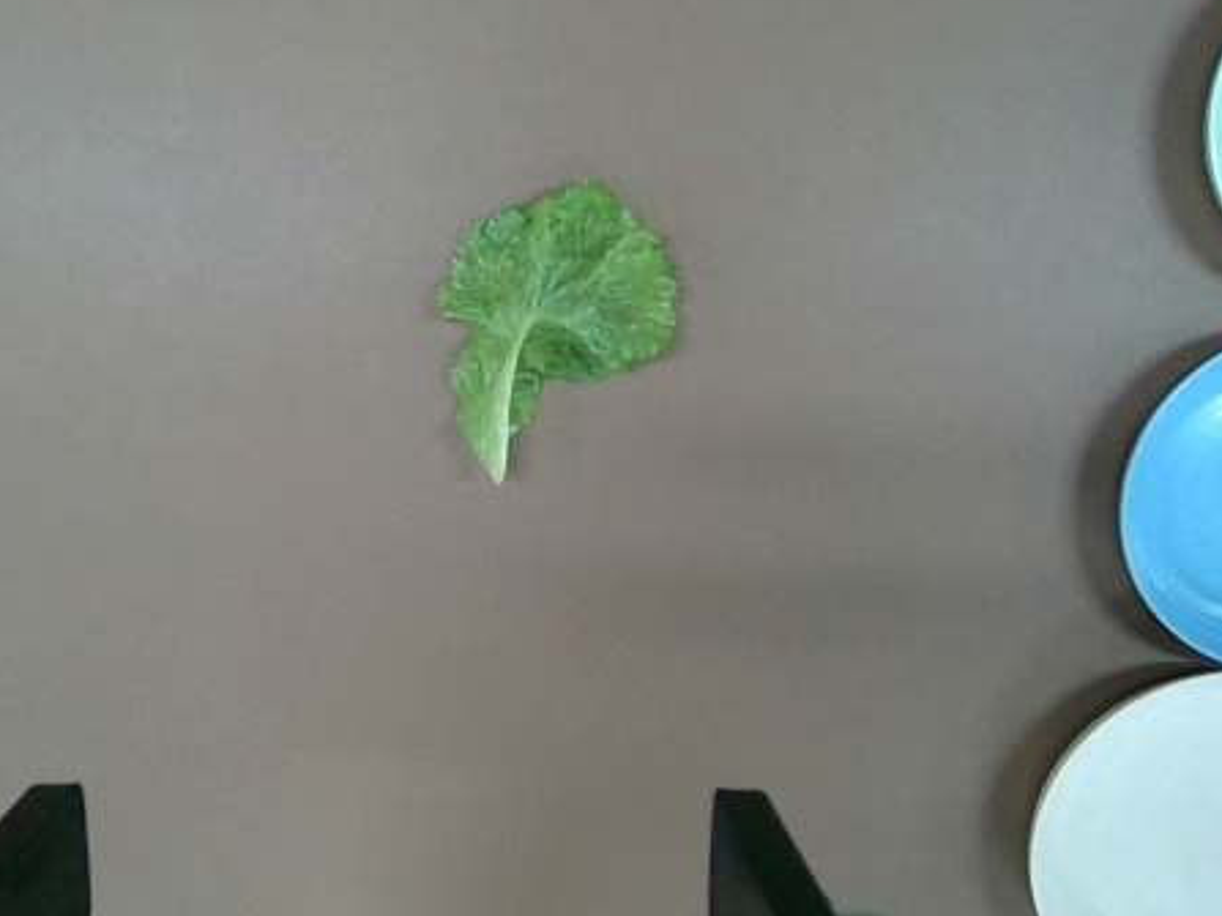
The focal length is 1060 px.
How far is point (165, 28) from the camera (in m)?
0.596
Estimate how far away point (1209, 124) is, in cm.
56.2
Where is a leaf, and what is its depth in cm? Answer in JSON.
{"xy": [561, 285], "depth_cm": 59.5}
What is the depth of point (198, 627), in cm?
65.0
